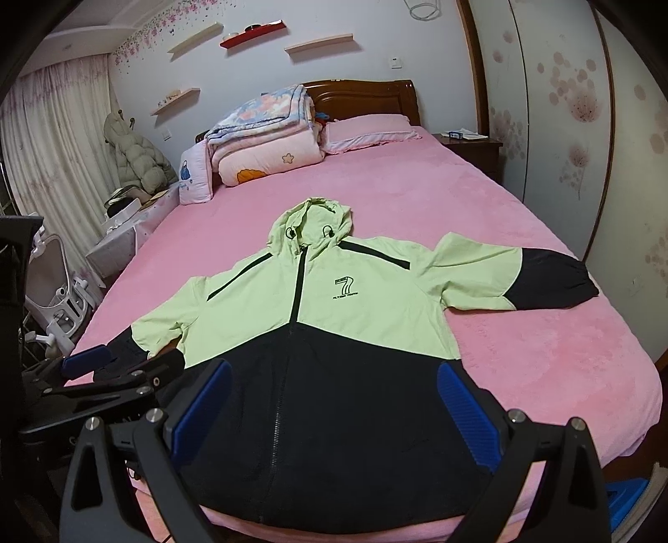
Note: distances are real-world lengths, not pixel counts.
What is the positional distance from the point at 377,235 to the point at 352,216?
14.3 cm

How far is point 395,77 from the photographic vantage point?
1.372 meters

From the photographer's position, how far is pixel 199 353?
1.451 ft

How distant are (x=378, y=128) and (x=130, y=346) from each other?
5.457 ft

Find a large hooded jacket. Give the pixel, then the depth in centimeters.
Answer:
(342, 301), 48.8 centimeters

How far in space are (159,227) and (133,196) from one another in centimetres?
52.7

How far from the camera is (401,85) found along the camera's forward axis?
1.357 meters

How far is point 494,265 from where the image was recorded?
45.0cm

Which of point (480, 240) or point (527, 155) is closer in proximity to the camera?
point (480, 240)

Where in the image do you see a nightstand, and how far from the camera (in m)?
(468,146), 1.345 m

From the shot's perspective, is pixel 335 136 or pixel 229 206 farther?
pixel 335 136

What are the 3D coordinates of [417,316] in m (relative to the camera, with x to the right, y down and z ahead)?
(0.137, 0.048, 0.410)

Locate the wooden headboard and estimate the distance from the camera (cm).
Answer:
(363,96), 142.8 cm

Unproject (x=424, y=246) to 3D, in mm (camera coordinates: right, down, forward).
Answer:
(210, -99, 573)

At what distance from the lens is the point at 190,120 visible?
1576 mm

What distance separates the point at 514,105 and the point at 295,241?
5.664 ft

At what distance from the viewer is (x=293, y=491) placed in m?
0.240

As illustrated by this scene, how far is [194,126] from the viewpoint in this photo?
5.303ft

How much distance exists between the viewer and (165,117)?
1515mm

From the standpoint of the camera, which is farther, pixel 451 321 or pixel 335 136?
pixel 335 136

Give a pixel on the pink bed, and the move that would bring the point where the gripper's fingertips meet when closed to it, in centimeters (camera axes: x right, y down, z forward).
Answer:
(418, 201), offset (25.9, -31.1, 61.7)
